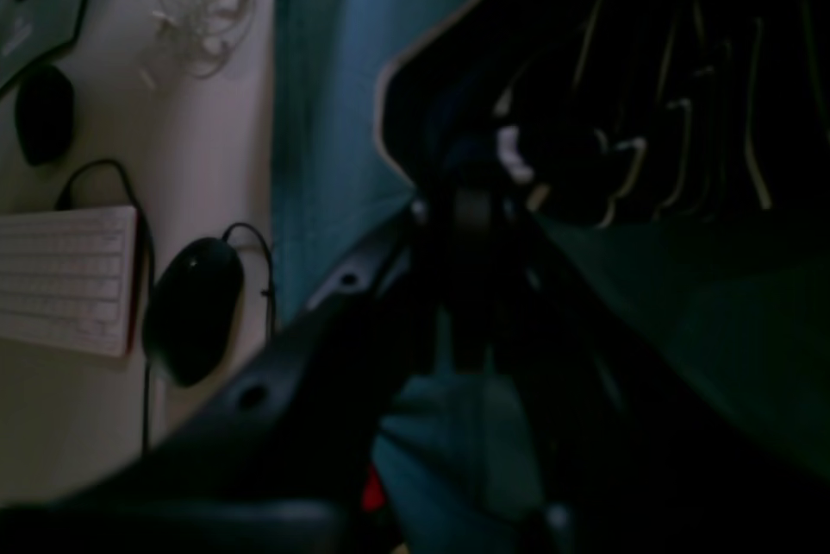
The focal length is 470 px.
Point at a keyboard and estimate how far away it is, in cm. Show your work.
Position in the image: (53, 280)
Opposite edges: (48, 346), (57, 211)
Size in the image = √((57 − 48)² + (346 − 211)²) = 135 px
Actual size ≈ 12.6 cm
Depth = focal length × actual size ÷ size in the image = 470 × 12.6 ÷ 135 = 43.9 cm
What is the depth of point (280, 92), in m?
0.350
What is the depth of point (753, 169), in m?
0.193
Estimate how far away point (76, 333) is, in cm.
41.0
